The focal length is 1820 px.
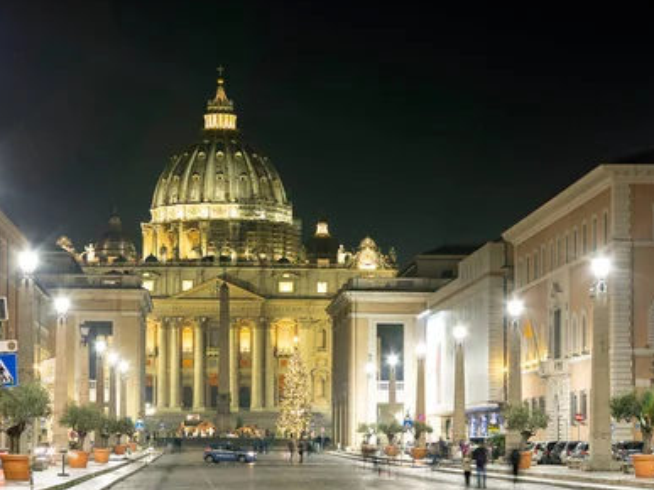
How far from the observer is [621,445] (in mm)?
73520

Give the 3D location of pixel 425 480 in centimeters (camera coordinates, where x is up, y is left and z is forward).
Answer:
(-813, -338, 6279)

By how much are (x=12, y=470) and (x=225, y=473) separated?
22352 millimetres

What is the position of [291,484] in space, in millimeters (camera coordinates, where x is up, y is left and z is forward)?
(-7499, 1112, 57180)

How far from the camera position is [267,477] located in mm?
66737

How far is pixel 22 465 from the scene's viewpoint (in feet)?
173

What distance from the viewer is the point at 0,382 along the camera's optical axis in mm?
36162

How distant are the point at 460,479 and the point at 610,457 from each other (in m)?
5.96

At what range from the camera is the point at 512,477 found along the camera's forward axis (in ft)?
197

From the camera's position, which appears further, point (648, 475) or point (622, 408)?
point (622, 408)

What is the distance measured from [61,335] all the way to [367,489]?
23.9 metres

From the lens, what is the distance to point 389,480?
62225 millimetres

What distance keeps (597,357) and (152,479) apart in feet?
56.8

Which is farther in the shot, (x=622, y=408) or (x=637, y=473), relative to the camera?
(x=622, y=408)

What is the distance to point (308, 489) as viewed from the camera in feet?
170

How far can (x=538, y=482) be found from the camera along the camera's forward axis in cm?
5858

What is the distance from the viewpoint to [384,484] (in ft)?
189

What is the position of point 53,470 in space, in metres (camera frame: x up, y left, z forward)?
(-8.89, 10.78, 72.07)

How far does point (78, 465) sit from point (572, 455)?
2072cm

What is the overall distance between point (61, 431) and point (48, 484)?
25.8 metres
